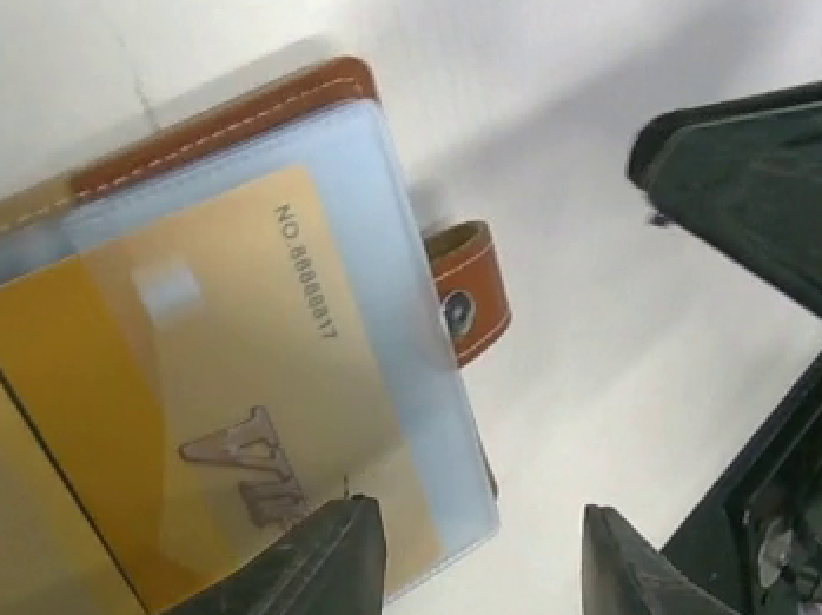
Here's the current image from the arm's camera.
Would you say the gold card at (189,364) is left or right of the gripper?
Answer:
left
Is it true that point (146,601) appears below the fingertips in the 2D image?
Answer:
yes
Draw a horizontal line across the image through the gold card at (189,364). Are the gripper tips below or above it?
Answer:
below
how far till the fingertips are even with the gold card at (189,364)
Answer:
0.016 m
